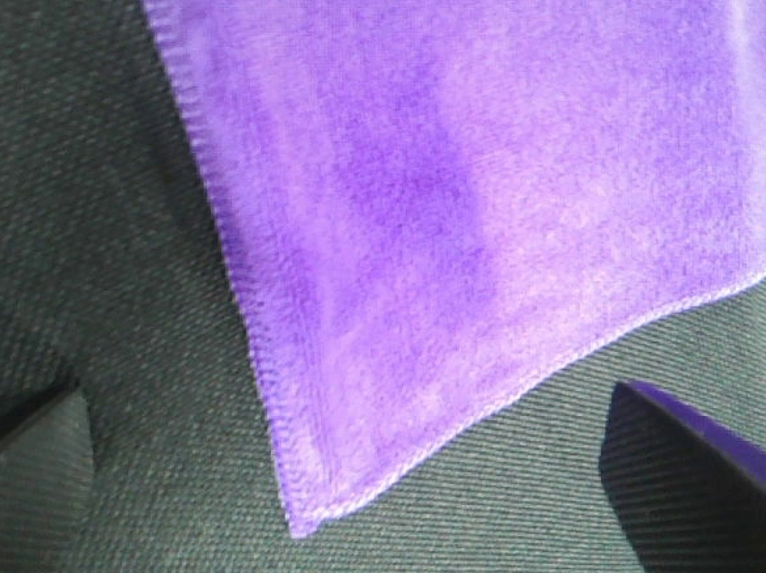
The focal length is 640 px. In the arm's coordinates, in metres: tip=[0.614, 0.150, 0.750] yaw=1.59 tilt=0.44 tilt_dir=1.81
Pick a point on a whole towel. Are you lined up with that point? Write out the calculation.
Whole towel: pixel (470, 178)
Going straight down, the gripper lands at: (309, 390)
Offset right in the image ≈ 0.039 m
Offset up in the image ≈ 0.043 m
Image right, in the arm's axes = (cos(yaw), sin(yaw)) = (cos(1.59), sin(1.59)) = (-0.019, 1.000)
Image up, in the arm's axes = (-sin(yaw), cos(yaw)) = (-1.000, -0.019)
Move = offset right × image right + offset up × image up = 0.039 × (-0.019, 1.000) + 0.043 × (-1.000, -0.019) = (-0.044, 0.038) m
New position = tip + move = (0.614, 0.150) + (-0.044, 0.038) = (0.570, 0.188) m
Distance to move = √((-0.044)² + 0.038²) = 0.058 m
Lined up (within 0.02 m)? 0.058 ≥ 0.02, so no
